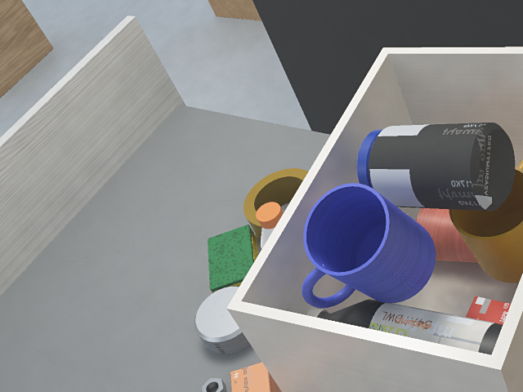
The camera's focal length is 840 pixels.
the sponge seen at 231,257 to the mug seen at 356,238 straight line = 31.4cm.
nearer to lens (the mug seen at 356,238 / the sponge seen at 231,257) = The mug.
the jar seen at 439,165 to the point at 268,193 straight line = 40.6cm.
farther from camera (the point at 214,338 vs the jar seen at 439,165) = The point at 214,338.
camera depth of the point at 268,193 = 116.0cm.
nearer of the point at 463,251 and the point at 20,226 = The point at 463,251.
